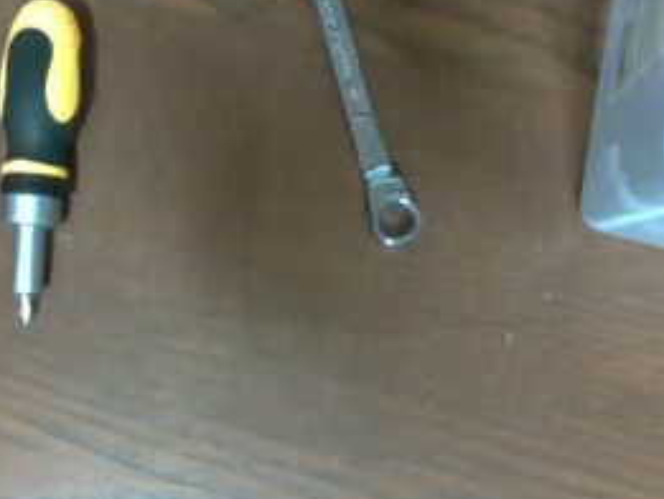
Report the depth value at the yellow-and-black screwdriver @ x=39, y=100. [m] 0.300 m.
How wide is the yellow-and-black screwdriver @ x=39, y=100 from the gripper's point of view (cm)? 2.4 cm.
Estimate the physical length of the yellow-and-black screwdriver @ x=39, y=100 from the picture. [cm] 10.9 cm.
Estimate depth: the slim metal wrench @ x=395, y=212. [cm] 31.6 cm.
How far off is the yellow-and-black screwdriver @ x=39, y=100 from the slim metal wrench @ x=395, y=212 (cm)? 13.9 cm.
